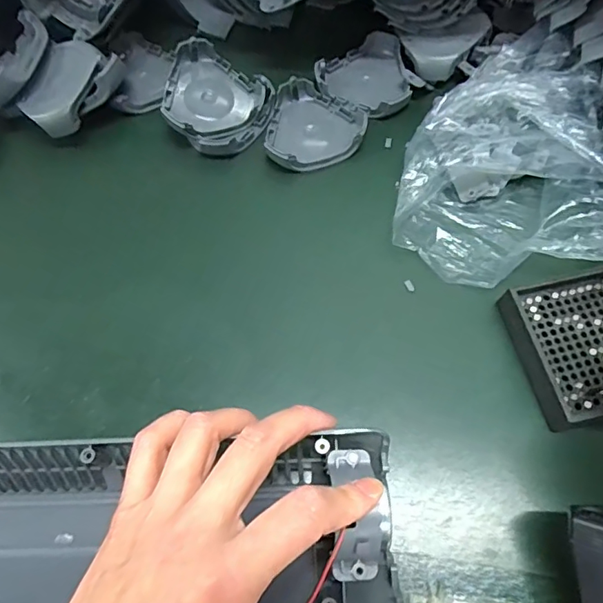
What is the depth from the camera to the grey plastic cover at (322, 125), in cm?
40.2
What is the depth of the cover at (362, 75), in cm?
42.2
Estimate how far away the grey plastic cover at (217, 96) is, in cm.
40.9
